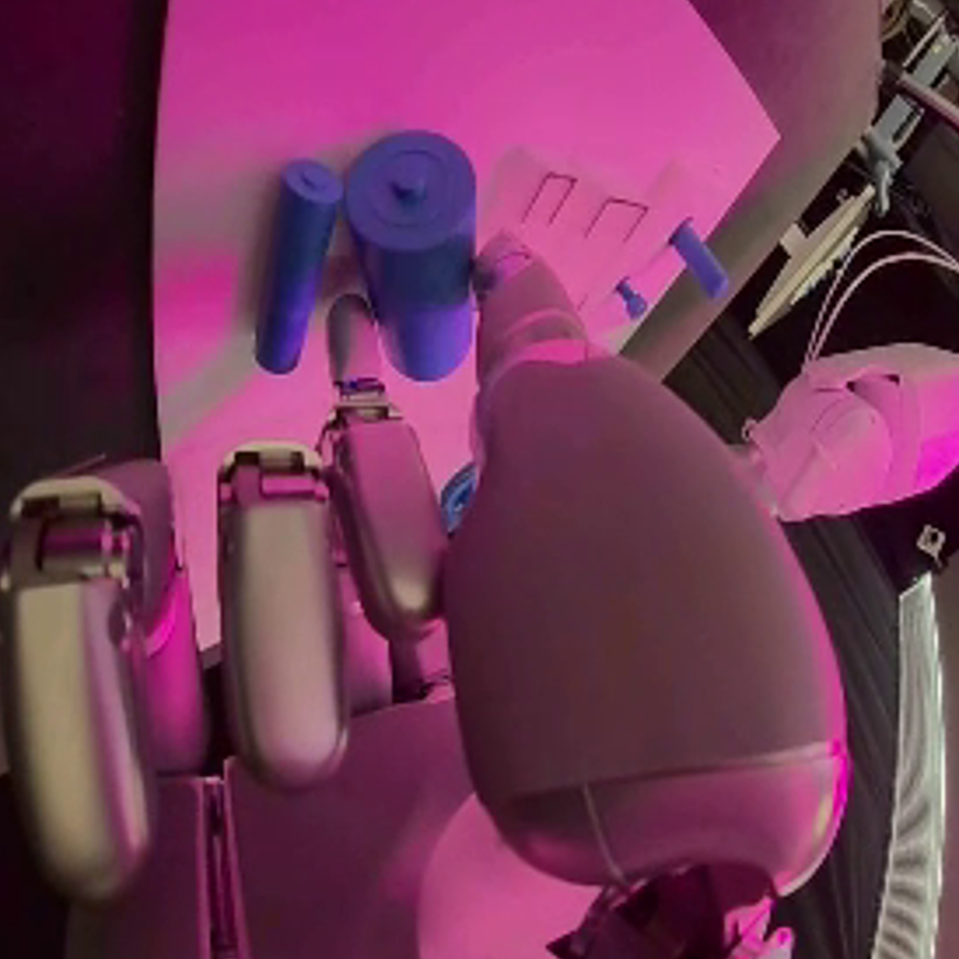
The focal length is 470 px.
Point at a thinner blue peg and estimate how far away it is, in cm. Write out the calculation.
Location: (299, 267)
Opposite edges: (280, 374), (315, 163)
Span in the image = sqrt((315 - 280)^2 + (374 - 163)^2) = 214 px
Physical span: about 4.9 cm
Distance from the camera = focal length * physical span / span in the image = 470 * 4.9 / 214 = 10.8 cm
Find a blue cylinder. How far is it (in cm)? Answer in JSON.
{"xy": [414, 246], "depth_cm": 11.3}
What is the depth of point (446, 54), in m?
0.11
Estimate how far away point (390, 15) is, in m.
0.09
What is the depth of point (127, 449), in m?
0.13
